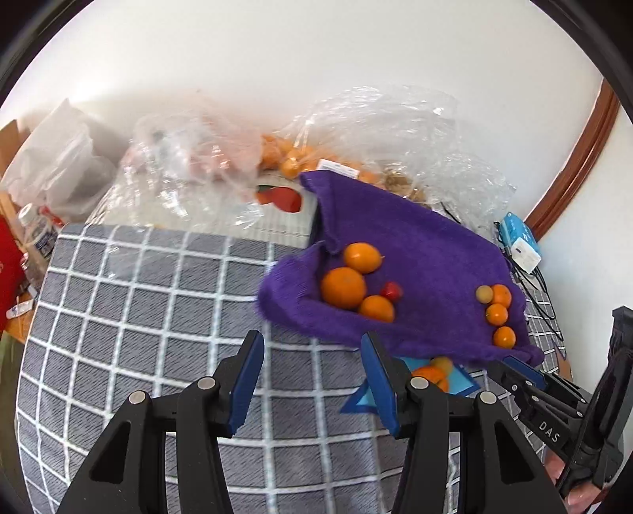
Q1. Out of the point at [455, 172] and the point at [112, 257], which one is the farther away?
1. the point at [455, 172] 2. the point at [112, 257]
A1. 1.

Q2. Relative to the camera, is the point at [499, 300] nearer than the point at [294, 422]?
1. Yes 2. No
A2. 2.

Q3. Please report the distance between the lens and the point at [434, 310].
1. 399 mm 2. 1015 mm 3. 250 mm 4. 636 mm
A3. 3.

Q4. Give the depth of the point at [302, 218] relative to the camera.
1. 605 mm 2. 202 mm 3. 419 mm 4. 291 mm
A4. 4.

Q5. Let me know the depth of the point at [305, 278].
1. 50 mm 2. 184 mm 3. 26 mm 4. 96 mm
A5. 2.

